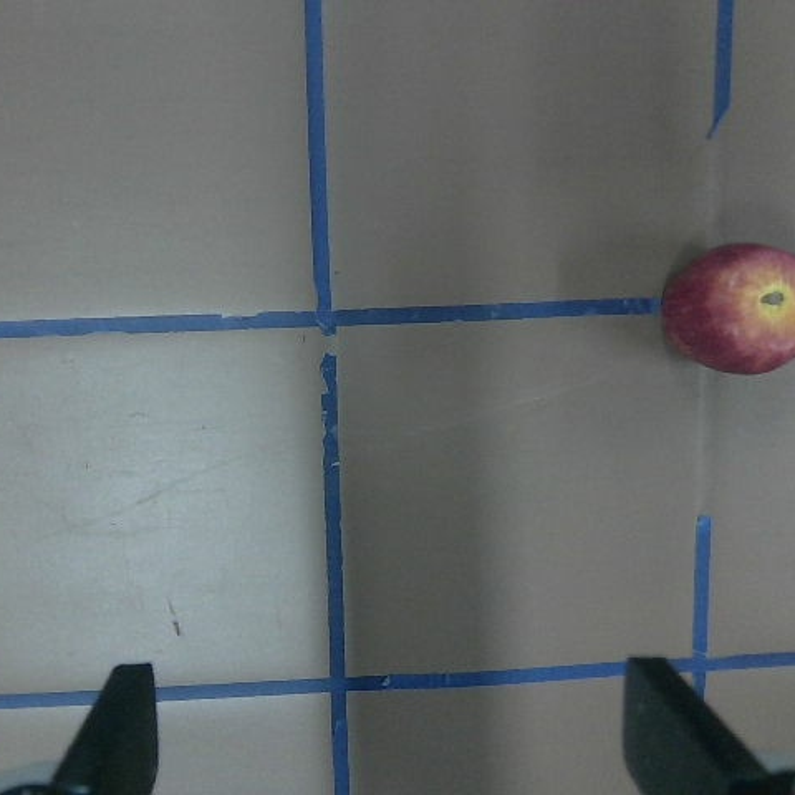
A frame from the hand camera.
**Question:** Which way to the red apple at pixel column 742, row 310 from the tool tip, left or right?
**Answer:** right

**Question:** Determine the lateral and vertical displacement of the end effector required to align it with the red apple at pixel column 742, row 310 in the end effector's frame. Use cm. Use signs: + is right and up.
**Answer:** (21.2, 7.7)

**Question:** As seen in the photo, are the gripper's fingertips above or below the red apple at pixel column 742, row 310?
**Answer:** below

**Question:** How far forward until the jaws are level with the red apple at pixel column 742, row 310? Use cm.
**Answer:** 26.9

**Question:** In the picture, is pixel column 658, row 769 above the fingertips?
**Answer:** no

